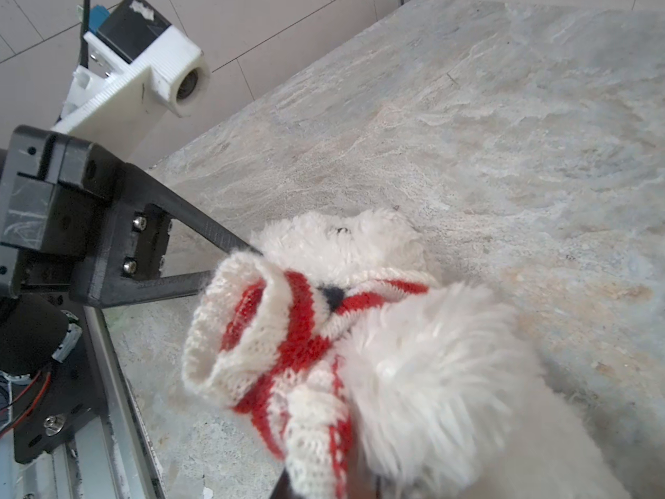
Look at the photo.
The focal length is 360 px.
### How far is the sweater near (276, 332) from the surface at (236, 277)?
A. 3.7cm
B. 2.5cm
B

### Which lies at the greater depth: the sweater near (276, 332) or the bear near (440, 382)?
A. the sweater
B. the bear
A

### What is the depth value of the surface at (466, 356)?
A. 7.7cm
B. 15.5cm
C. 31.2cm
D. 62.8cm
A

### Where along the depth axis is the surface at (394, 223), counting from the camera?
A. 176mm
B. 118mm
A

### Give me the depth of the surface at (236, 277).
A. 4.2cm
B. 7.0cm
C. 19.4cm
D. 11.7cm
D

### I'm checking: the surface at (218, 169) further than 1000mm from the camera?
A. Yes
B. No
B

